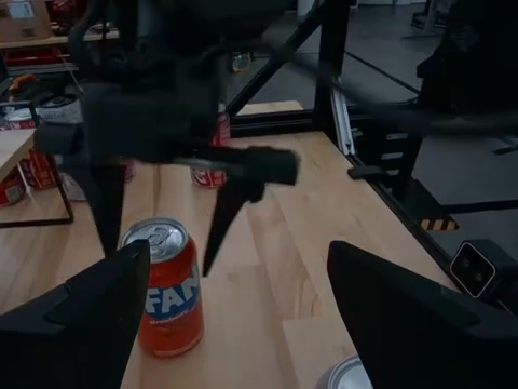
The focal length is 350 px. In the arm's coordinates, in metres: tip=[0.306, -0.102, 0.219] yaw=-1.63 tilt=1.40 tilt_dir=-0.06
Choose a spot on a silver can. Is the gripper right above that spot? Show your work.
Silver can: pixel (345, 373)
Where the gripper would land: below the image
Gap right in the image ≈ 0.057 m
Gap up in the image ≈ 0.026 m
Image right, in the arm's axes = (cos(yaw), sin(yaw)) = (cos(-1.63), sin(-1.63)) = (-0.059, -0.998)
Image up, in the arm's axes = (-sin(yaw), cos(yaw)) = (0.998, -0.059)
Move = gap right × image right + gap up × image up = 0.057 × (-0.059, -0.998) + 0.026 × (0.998, -0.059) = (0.023, -0.058) m
Goal = tip + move = (0.306, -0.102) + (0.023, -0.058) = (0.329, -0.160) m
Length of the move = √(0.023² + (-0.058)²) = 0.062 m
Lined up (within 0.02 m)? 0.062 ≥ 0.02, so no
